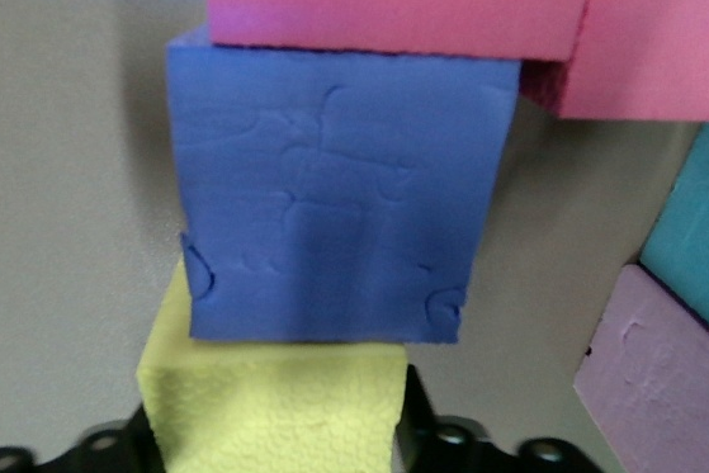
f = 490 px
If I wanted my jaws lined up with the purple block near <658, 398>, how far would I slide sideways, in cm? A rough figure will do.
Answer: It's 12 centimetres right.
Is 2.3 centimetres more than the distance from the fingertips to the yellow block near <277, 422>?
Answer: No.
